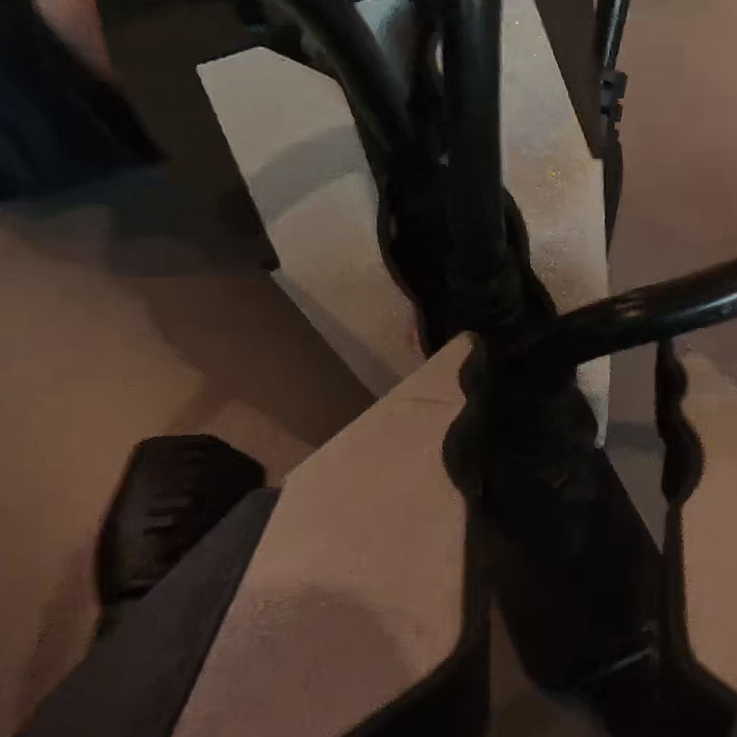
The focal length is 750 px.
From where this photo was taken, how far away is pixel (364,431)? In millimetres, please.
108 mm.

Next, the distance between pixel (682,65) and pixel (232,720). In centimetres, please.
30.0 cm.

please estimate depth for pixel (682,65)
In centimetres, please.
28.6 cm.

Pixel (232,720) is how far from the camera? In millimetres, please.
71 mm.

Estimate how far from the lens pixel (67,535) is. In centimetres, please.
22.8 cm.

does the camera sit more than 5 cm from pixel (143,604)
Yep.

